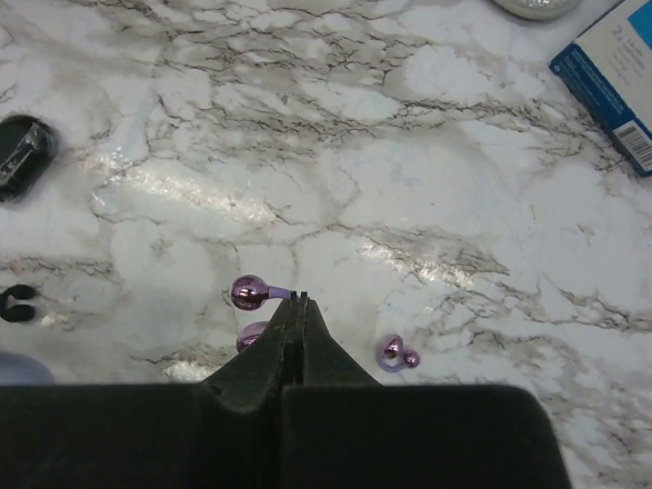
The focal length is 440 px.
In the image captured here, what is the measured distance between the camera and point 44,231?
1.012 feet

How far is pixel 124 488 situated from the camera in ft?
0.09

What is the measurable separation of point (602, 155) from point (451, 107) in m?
0.12

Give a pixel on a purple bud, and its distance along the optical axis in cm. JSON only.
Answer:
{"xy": [250, 291], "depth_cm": 14.6}

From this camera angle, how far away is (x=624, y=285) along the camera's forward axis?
321 millimetres

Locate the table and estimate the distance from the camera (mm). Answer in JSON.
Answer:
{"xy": [425, 151], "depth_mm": 325}

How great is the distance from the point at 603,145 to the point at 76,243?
397mm

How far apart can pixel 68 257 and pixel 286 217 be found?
15.9 centimetres

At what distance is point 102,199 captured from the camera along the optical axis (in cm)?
31.2

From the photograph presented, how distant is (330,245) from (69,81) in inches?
9.01

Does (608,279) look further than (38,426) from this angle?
Yes

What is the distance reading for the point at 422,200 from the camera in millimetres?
321

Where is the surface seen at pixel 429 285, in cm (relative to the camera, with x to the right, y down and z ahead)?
(7.4, 2.9, 31.5)

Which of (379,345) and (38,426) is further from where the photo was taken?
(379,345)

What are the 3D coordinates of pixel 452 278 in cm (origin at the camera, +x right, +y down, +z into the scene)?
(9.1, 2.5, 31.7)

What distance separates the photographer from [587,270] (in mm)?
321

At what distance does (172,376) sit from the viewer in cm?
30.3

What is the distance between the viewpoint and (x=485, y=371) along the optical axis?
0.31 meters
